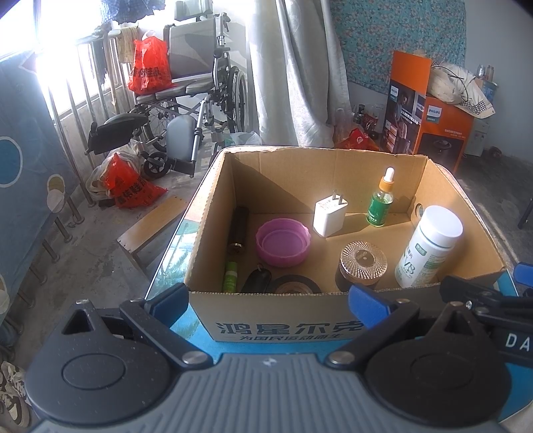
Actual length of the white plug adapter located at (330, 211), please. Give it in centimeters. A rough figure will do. Probably 7 cm.
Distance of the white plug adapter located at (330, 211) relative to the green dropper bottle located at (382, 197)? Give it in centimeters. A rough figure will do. Around 9 cm.
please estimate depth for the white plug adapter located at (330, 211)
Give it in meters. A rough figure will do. Maybe 0.35 m.
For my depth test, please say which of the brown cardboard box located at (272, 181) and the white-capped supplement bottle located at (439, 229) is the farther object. The brown cardboard box lies farther out.
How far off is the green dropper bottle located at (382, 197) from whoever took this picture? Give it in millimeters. It's roughly 353 mm from the lens.
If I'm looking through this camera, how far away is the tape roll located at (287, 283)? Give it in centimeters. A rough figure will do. Depth: 31 cm.
